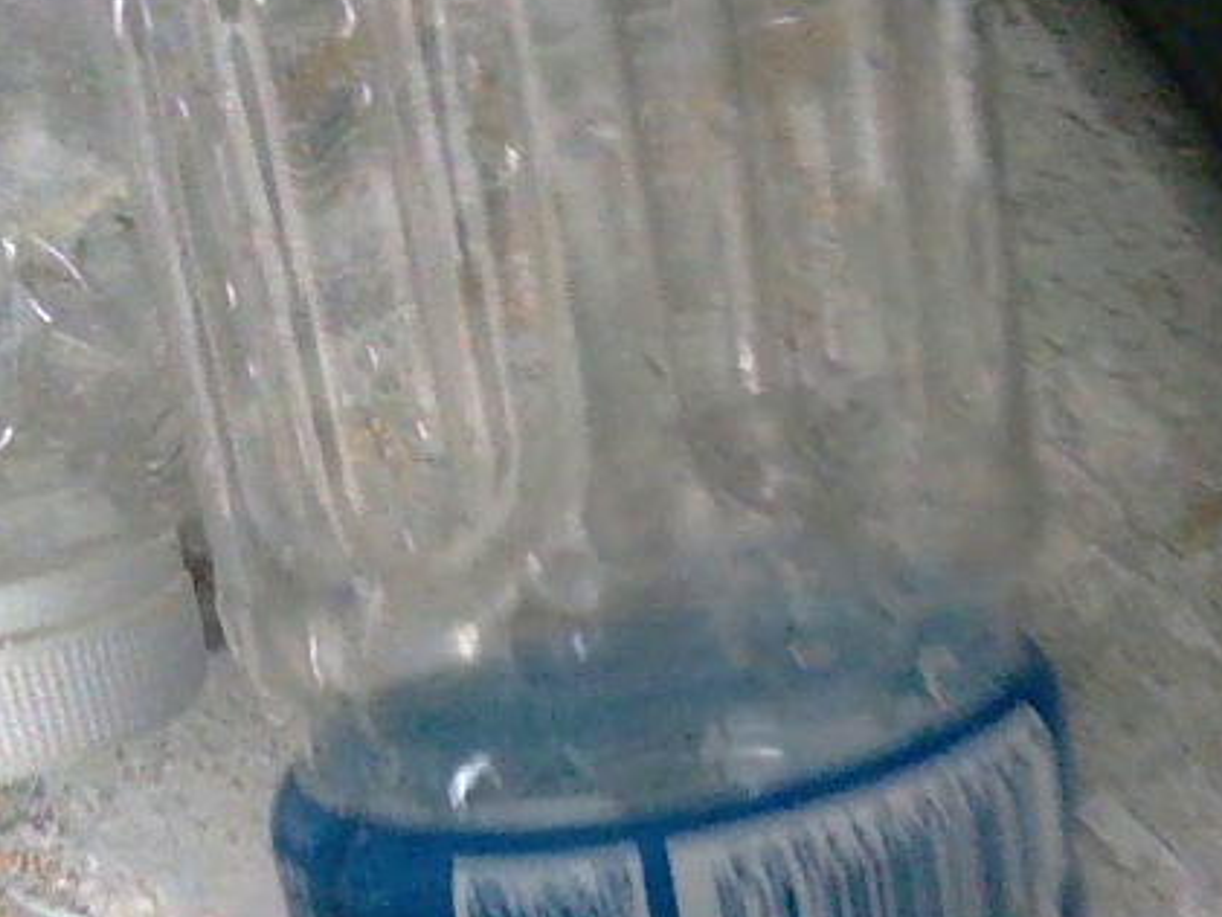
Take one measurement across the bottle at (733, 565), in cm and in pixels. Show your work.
Physical size: about 9.1 cm
Opposite edges: (224, 616), (1035, 535)
Size in pixels = sqrt((1035 - 224)^2 + (616 - 535)^2) = 815 px
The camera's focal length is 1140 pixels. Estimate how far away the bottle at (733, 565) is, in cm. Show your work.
Depth = focal length * physical size / size in pixels = 1140 * 9.1 / 815 = 12.7 cm
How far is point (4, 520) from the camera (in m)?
0.096
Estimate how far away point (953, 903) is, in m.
0.070
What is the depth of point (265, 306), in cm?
12.0
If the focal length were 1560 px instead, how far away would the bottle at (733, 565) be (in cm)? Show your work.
Depth = focal length * physical size / size in pixels = 1560 * 9.1 / 815 = 17.4 cm
